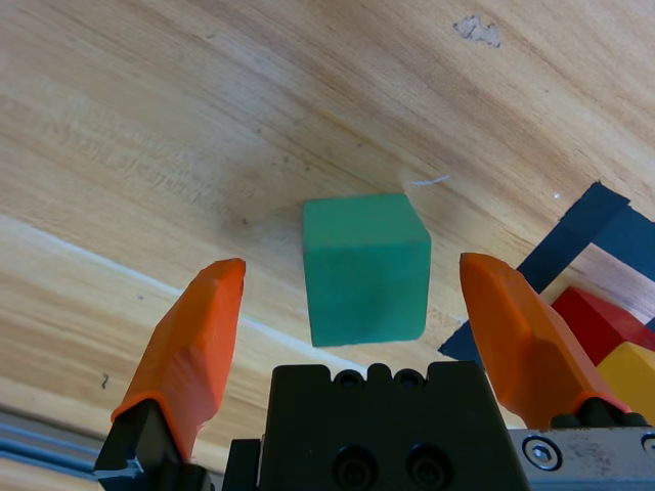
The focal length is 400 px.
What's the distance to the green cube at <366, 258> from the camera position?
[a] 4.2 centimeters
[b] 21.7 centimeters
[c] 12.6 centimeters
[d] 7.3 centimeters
[c]
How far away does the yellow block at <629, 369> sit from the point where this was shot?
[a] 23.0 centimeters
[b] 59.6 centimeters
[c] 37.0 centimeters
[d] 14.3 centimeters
[d]
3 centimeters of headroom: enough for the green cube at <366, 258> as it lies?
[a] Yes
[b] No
[b]
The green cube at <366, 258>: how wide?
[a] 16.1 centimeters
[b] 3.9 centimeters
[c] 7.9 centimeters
[b]
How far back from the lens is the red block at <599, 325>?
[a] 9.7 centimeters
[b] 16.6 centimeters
[b]
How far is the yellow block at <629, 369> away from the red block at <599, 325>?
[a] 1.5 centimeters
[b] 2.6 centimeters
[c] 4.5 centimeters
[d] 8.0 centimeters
[b]
